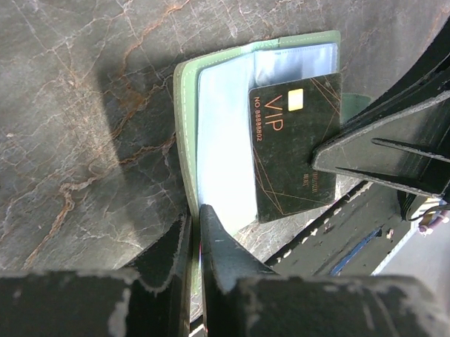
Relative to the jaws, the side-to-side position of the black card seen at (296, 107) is 0.055 metres to the right.
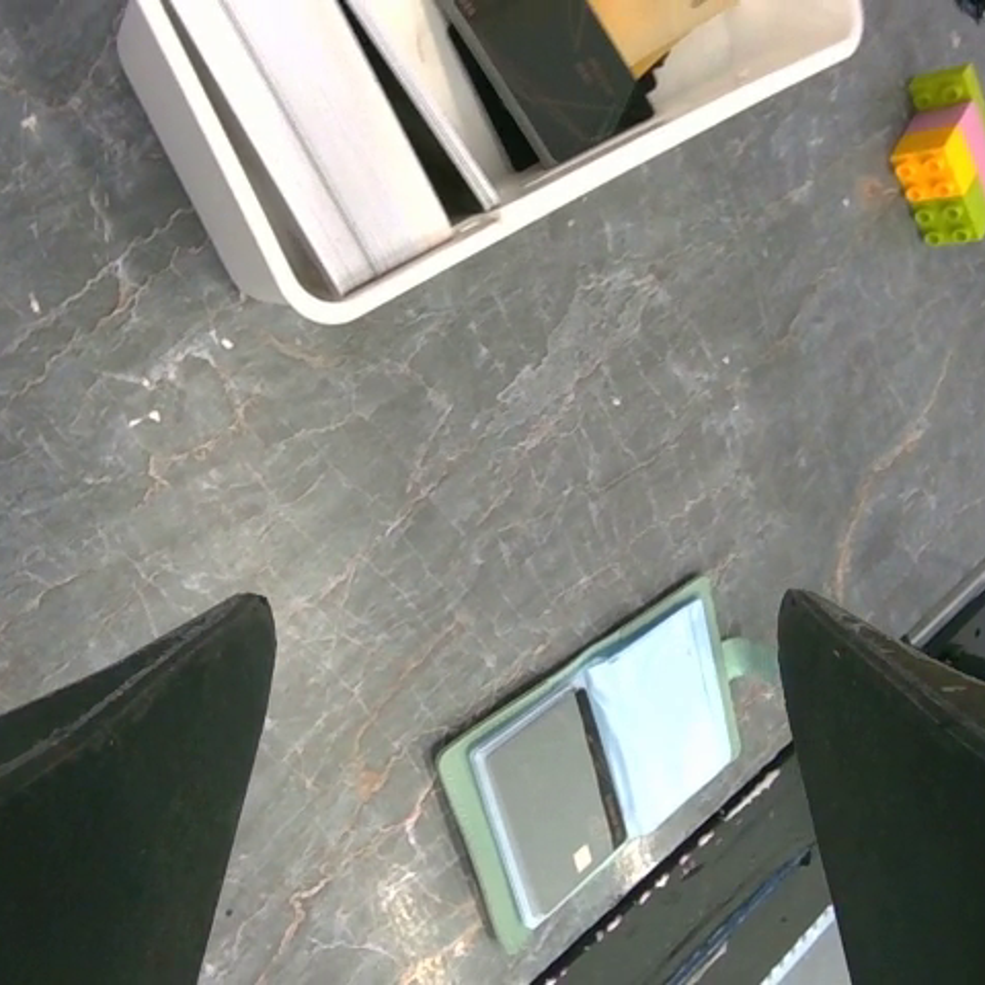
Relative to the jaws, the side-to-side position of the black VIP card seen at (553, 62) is 0.010 metres to the right.
